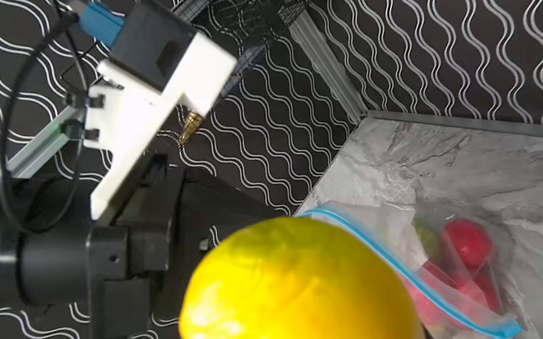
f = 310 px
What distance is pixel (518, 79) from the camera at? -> Maybe 40 centimetres.
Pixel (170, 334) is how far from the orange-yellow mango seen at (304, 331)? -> It's about 69 centimetres.
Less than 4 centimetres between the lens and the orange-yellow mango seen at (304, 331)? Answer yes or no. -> No
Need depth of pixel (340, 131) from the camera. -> Close to 77 centimetres.
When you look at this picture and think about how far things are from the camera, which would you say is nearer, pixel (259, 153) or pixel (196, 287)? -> Going with pixel (196, 287).
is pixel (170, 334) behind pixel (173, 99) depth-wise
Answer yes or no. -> Yes
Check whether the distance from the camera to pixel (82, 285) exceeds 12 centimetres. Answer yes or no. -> Yes
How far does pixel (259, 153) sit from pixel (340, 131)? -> About 23 centimetres.
